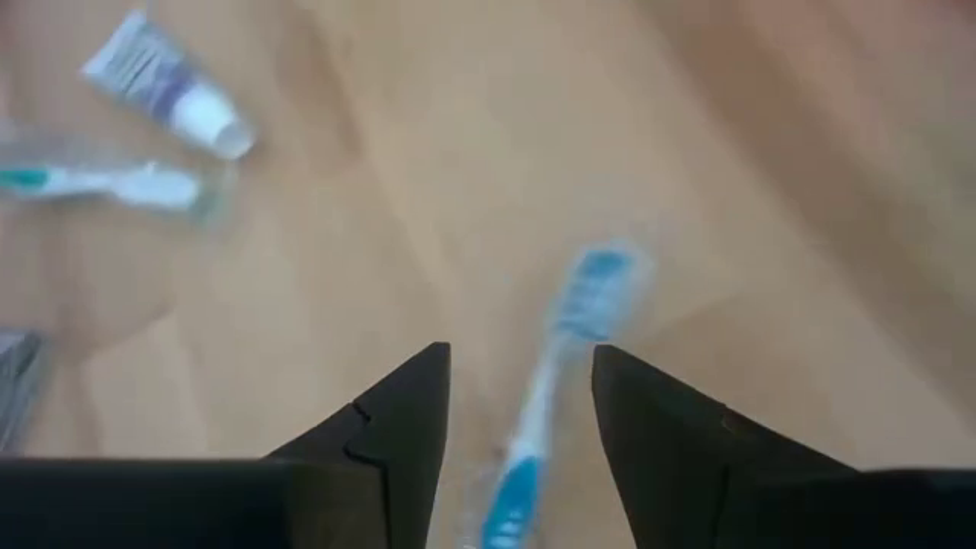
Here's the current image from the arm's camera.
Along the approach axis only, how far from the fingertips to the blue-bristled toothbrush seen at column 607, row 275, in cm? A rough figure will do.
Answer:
Something like 5cm.
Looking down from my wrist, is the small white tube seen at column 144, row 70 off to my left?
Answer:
Yes.
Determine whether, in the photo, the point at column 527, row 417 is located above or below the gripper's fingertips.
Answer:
In the photo, the point at column 527, row 417 is below the gripper's fingertips.
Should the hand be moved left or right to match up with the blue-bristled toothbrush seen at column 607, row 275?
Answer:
Right, judging by the image.
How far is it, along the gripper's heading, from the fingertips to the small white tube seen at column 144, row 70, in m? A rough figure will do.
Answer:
Around 0.11m to go.
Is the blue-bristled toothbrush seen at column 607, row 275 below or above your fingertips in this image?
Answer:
In the image, the blue-bristled toothbrush seen at column 607, row 275 is above the fingertips.
